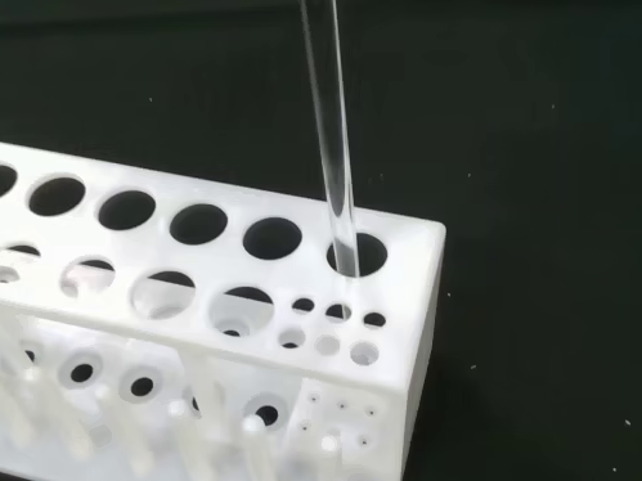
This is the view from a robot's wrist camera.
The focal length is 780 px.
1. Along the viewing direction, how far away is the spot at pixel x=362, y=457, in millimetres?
306 millimetres.
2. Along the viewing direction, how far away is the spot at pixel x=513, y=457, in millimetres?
319 millimetres.
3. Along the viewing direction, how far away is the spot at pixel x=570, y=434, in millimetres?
324 millimetres.
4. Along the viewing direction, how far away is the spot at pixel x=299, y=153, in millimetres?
430 millimetres.
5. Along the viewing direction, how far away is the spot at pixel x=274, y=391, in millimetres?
334 millimetres.
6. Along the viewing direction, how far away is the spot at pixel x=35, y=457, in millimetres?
321 millimetres.
